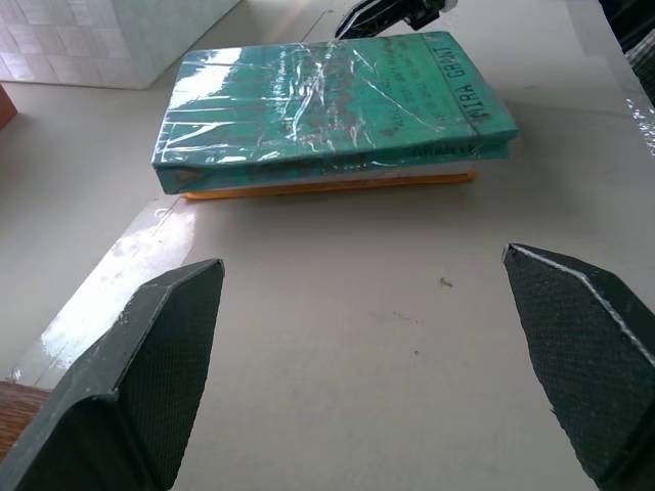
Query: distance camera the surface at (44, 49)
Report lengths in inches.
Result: 15.8 inches.
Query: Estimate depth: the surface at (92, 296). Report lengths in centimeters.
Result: 23.5 centimeters.
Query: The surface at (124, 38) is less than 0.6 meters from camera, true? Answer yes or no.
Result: Yes.
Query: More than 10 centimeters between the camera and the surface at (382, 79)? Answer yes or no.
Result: Yes.
